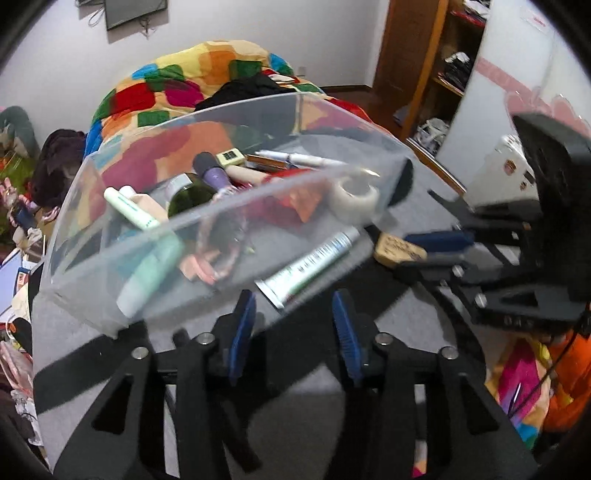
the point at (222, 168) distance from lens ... 20.5 centimetres
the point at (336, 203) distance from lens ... 14.2 centimetres
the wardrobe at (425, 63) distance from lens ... 84.5 centimetres
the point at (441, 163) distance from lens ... 116.8 centimetres
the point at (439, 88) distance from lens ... 99.8 centimetres
